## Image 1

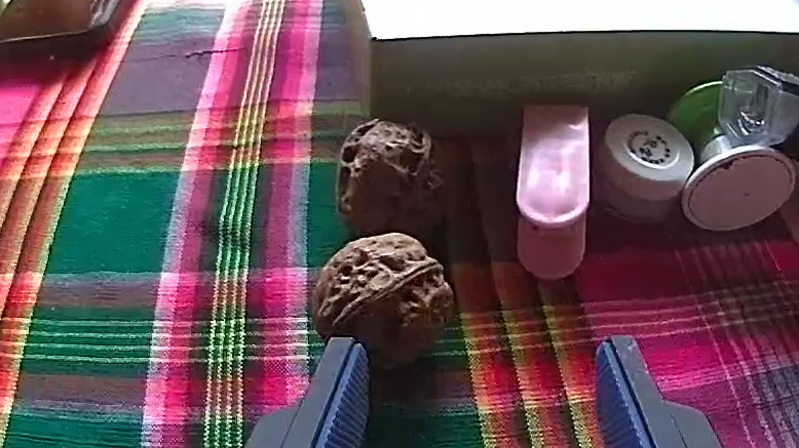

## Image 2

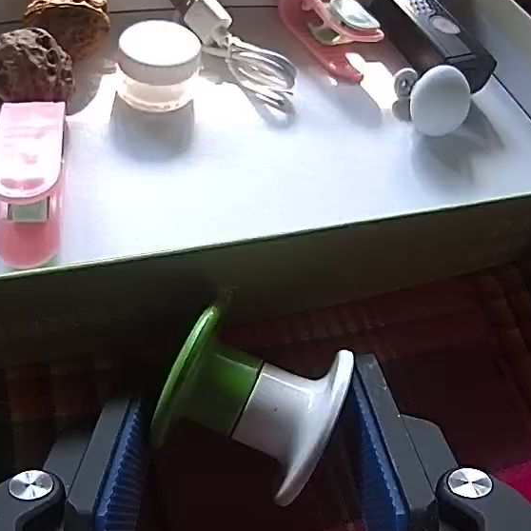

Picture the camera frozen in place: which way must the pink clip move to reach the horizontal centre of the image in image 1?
Left.
